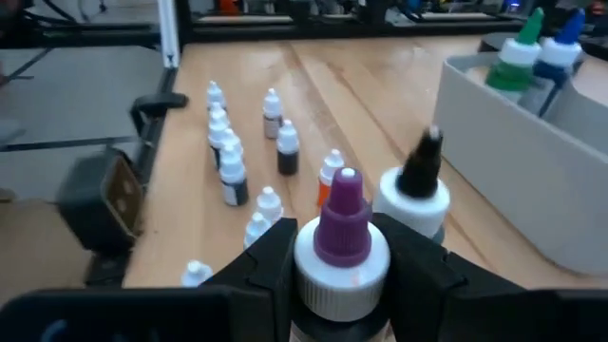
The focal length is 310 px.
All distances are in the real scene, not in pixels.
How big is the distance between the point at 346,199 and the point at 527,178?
194 mm

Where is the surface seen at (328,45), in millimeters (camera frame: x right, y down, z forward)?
(41, -231, 559)

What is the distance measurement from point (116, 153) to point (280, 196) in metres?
0.119

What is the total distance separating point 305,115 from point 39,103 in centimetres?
244.6

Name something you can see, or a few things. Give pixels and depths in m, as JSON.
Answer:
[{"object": "black-tipped bottle", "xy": [414, 190], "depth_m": 0.110}, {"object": "purple-tipped bottle", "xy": [344, 241], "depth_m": 0.077}]

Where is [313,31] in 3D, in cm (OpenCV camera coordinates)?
(1.4, -26.1, 57.2)

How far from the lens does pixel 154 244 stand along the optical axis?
0.209 metres

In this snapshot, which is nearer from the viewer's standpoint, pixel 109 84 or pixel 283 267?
pixel 283 267

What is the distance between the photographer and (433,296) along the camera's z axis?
0.063 m

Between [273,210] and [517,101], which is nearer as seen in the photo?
[273,210]

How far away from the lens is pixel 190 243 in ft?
0.691

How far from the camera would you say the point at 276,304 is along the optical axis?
63mm

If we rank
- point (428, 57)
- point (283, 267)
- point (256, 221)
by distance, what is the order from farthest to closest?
point (428, 57)
point (256, 221)
point (283, 267)

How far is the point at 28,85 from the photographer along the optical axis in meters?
2.223

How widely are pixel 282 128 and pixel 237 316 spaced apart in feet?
0.711

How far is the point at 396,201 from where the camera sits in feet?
0.369

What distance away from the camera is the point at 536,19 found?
0.816 ft

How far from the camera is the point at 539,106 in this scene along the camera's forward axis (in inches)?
11.34
